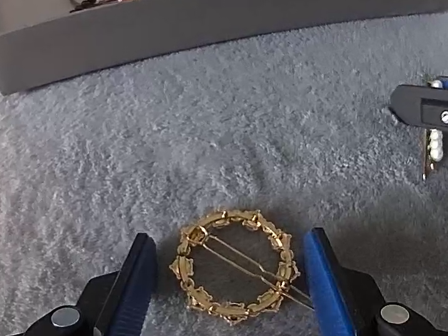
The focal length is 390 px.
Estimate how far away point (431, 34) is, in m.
0.219
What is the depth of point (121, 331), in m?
0.075
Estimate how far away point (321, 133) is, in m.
0.160
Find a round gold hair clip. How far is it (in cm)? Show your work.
Pixel: (195, 235)
Endpoints: (177, 277), (293, 254)
Span in the image = sqrt((293 - 177)^2 + (277 - 254)^2) = 118 px
Physical span: about 3.7 cm
Distance = focal length * physical span / span in the image = 390 * 3.7 / 118 = 12.2 cm
